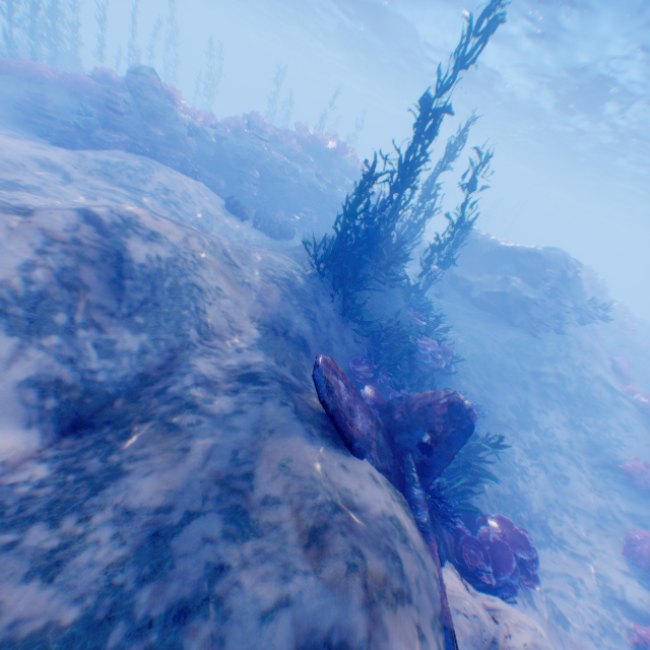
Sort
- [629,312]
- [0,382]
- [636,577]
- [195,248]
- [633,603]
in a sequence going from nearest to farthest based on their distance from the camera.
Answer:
1. [0,382]
2. [195,248]
3. [633,603]
4. [636,577]
5. [629,312]

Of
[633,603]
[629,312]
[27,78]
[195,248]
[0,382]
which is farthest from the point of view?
[629,312]

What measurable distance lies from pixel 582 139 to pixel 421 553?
35817 millimetres

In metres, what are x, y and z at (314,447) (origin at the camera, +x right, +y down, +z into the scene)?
(-0.12, 1.35, 3.58)

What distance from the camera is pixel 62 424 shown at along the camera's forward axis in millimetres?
3266

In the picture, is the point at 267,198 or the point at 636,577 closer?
the point at 636,577

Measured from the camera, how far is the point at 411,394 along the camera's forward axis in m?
6.52

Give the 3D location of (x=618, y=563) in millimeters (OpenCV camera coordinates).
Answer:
(8135, 6612, 9023)

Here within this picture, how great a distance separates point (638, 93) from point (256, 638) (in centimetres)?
2618

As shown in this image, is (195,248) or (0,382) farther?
(195,248)

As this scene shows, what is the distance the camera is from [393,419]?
20.5 feet

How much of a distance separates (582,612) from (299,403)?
30.7ft

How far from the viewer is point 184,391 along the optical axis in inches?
149

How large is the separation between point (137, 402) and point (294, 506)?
2.11 meters

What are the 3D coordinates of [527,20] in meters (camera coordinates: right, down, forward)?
(9.68, -14.53, 15.52)

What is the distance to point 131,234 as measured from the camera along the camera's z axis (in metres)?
4.53

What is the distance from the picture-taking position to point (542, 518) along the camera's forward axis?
31.3 ft

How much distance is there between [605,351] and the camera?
838 inches

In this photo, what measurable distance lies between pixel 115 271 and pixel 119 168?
8.06 meters

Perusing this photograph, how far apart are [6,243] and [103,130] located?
10983mm

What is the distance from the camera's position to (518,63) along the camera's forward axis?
20.0 metres

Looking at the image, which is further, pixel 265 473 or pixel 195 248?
pixel 195 248

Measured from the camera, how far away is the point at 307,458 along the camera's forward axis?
10.9 ft
